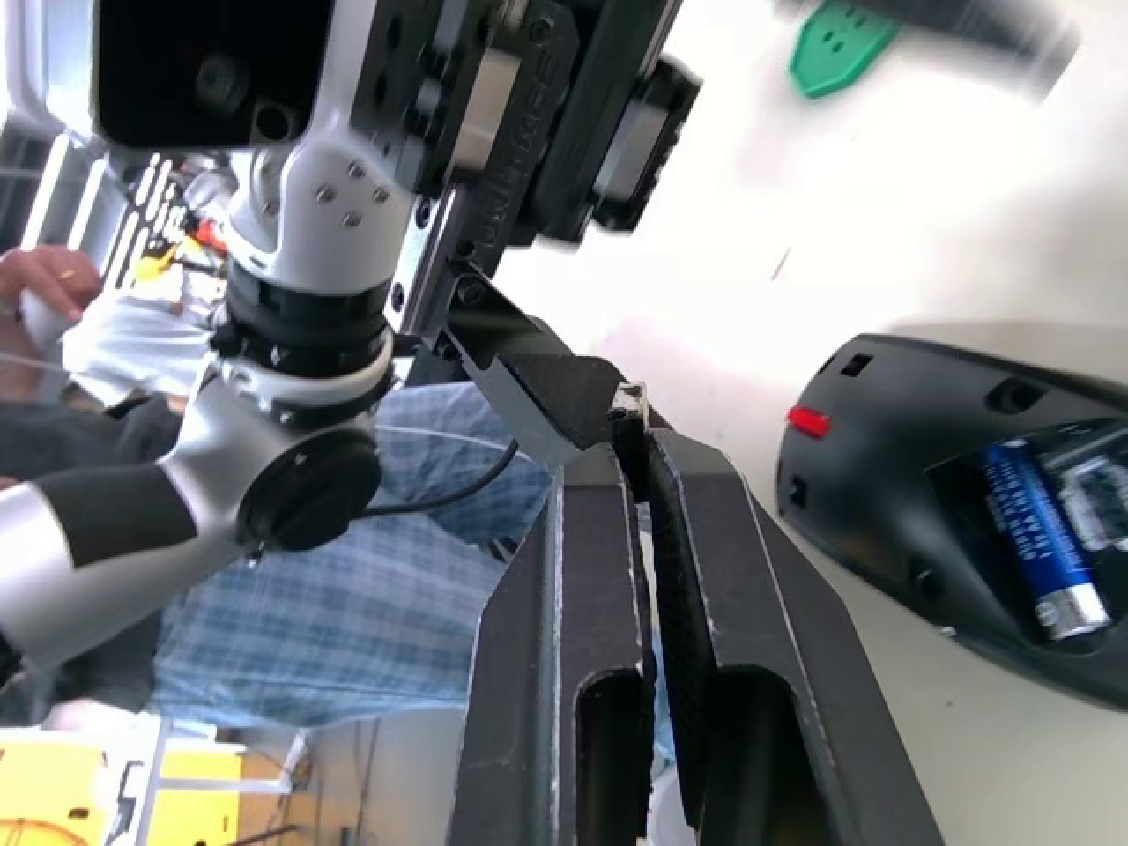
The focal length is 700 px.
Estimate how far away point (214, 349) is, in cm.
24.9
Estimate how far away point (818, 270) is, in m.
0.23
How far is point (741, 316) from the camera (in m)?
0.26
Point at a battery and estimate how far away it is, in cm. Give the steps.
Pixel: (1070, 608)
Opposite edges: (1003, 445), (1080, 632)
Apparent span = √((1080 − 1003)² + (632 − 445)²) = 202 px
Real span ≈ 3.7 cm
Depth = focal length × real span ÷ apparent span = 700 × 3.7 ÷ 202 = 12.8 cm
